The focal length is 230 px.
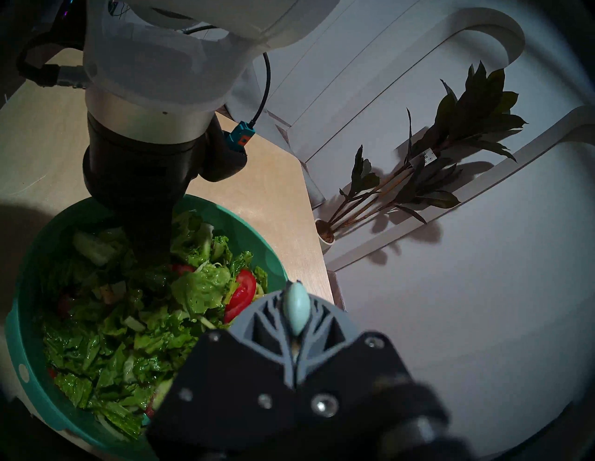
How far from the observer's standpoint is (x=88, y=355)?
12.7 centimetres

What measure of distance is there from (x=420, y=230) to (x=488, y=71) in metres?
1.24

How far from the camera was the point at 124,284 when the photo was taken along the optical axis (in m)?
0.17

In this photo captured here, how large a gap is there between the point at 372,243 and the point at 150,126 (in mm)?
1527

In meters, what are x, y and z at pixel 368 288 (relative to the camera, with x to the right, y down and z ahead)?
(0.523, 0.410, 1.577)

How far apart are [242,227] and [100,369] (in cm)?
18.4

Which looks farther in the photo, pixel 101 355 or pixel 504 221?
pixel 504 221

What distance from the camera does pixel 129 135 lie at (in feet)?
0.32

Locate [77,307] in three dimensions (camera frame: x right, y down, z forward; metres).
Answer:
(-0.160, 0.057, 0.137)

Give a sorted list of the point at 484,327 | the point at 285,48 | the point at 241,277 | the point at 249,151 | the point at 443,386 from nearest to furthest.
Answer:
the point at 241,277 → the point at 249,151 → the point at 443,386 → the point at 484,327 → the point at 285,48

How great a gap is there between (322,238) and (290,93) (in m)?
1.65

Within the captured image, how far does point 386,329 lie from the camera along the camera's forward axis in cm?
139.7

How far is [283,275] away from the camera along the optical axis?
0.26 m

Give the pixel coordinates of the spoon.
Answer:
(296, 307)

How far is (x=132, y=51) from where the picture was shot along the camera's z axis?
7.4 cm

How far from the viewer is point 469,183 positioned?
3.541 feet

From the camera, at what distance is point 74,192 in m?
0.21

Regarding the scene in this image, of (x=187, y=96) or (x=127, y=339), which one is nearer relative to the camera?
(x=187, y=96)
